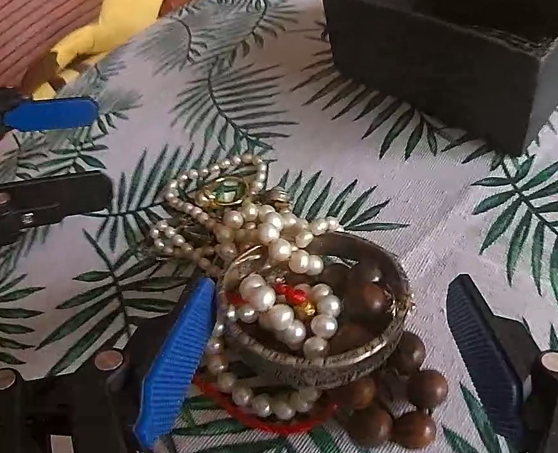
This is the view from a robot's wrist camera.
Q1. Compute the norm of the vector from the surface at (x=333, y=0) to the surface at (x=470, y=22).
A1. 0.118 m.

Q2. Compute the norm of the vector from the surface at (x=420, y=140) to the surface at (x=539, y=37).
A2. 0.127 m.

Q3. Compute the norm of the vector from the surface at (x=503, y=142) to the surface at (x=13, y=64).
A3. 0.903 m.

Q4. The surface at (x=470, y=22) or the surface at (x=539, y=37), which one's closer?
A4. The surface at (x=539, y=37).

Q5. Let me know the depth of the surface at (x=515, y=430).
A5. 0.061 m.

